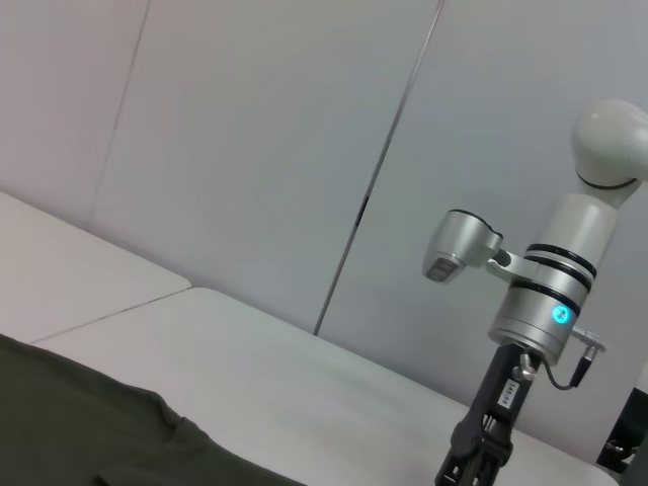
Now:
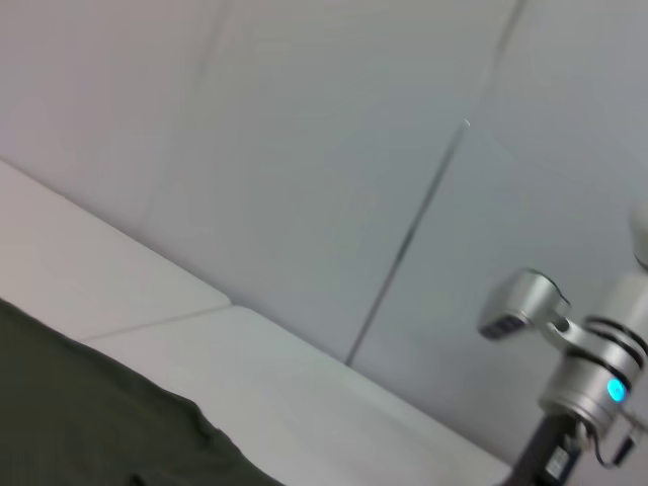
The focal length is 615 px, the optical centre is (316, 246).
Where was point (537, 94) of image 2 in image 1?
[477, 43]
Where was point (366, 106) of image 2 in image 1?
[306, 70]
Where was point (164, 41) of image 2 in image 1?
[89, 18]
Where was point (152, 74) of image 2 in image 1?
[80, 55]
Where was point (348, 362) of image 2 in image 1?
[315, 332]
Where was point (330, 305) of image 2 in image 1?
[291, 277]
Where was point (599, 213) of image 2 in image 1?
[548, 158]
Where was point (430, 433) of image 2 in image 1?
[401, 393]
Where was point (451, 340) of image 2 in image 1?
[414, 299]
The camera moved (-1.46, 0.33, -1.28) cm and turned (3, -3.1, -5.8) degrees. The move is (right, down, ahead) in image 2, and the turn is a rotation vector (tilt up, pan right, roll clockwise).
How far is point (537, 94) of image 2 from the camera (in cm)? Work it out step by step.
In image 1: (477, 43)
Lens distortion: small
Without the rotation = (477, 43) rotated by (-3, 3.1, 5.8) degrees = (529, 94)
Shift in x = 529 − 537 = -8 px, too small to triangulate
Depth ≈ 75.5 cm
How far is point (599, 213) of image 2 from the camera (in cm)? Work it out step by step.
In image 1: (548, 158)
Lens distortion: small
Without the rotation = (548, 158) rotated by (-3, 3.1, 5.8) degrees = (592, 215)
Shift in x = 592 − 599 = -7 px, too small to triangulate
Depth ≈ 74.2 cm
